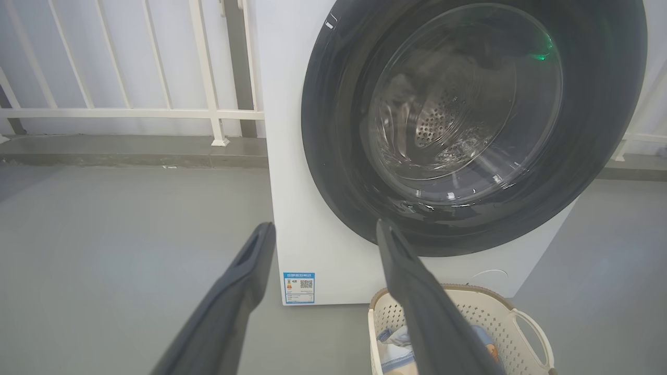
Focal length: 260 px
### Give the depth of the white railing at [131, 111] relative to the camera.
949 millimeters

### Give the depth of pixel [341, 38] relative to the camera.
289 millimeters

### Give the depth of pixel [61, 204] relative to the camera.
832 millimeters

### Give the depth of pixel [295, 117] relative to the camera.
354 millimeters

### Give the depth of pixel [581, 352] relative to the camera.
515 millimeters

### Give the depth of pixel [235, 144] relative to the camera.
1049 millimeters

